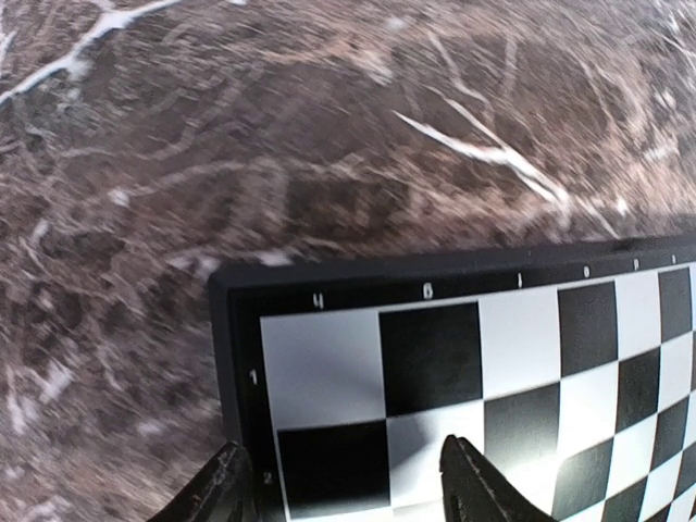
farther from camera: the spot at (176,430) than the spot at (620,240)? no
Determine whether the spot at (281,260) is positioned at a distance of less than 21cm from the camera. yes
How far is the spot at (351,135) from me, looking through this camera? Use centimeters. 12.5cm
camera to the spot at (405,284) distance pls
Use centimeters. 10.6cm
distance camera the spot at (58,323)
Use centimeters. 10.7cm
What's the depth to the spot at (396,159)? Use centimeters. 12.6cm
